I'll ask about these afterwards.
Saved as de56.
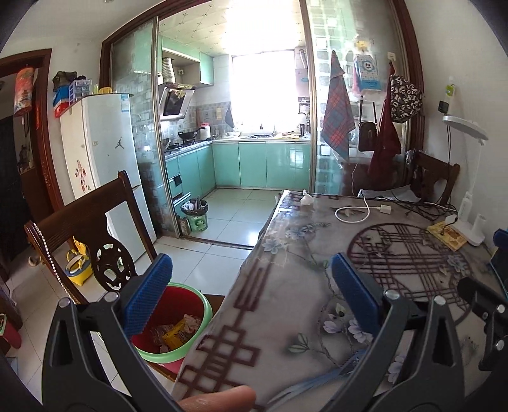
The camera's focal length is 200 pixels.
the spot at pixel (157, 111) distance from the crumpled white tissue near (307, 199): 4.8 feet
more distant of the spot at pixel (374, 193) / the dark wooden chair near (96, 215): The spot at pixel (374, 193)
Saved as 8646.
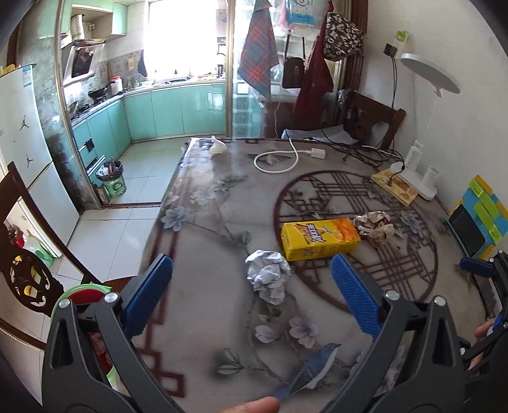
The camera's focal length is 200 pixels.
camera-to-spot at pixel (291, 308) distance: 0.8 feet
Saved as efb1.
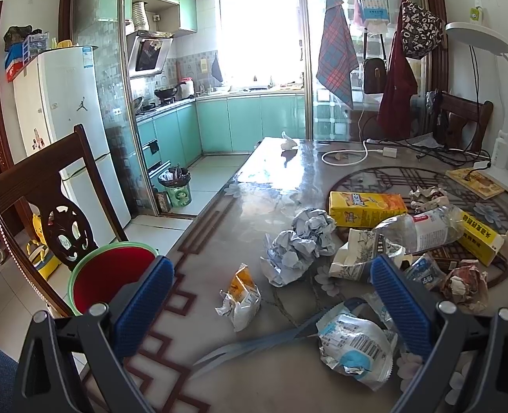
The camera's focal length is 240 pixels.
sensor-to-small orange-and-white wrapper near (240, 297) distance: 0.8 feet
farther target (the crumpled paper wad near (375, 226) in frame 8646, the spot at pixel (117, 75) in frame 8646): The spot at pixel (117, 75) in frame 8646
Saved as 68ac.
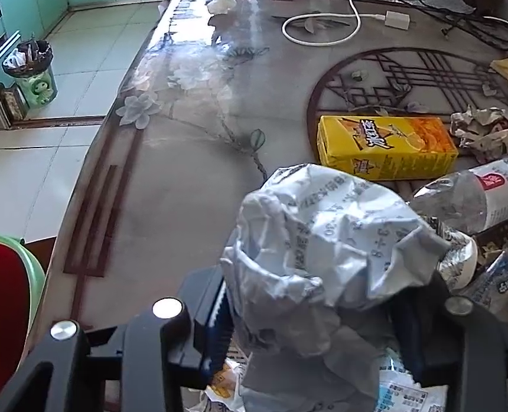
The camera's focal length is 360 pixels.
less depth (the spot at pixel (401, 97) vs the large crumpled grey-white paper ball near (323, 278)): The large crumpled grey-white paper ball near (323, 278)
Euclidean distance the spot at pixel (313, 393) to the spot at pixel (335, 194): 0.2 feet
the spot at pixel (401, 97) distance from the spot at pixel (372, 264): 1.3 feet
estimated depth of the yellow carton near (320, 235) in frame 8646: 1.0 feet
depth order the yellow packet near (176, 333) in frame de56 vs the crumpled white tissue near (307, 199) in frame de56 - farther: The crumpled white tissue
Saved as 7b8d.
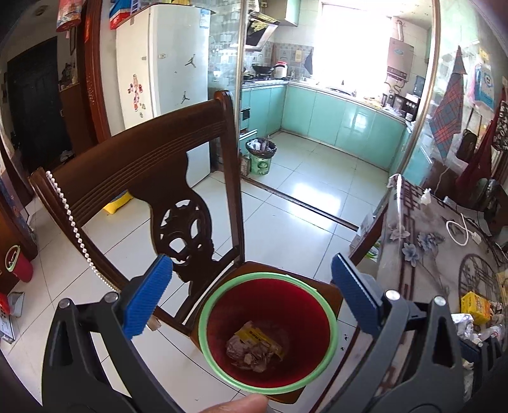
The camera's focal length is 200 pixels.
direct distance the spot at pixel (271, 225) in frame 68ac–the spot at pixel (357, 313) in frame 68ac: 0.1 feet
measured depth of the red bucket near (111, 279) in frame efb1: 1.7 feet
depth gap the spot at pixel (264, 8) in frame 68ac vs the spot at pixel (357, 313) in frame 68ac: 1.6 feet
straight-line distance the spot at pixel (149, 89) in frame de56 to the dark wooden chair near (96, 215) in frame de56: 4.6 feet
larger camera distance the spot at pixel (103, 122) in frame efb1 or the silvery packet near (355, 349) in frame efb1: The spot at pixel (103, 122) in frame efb1
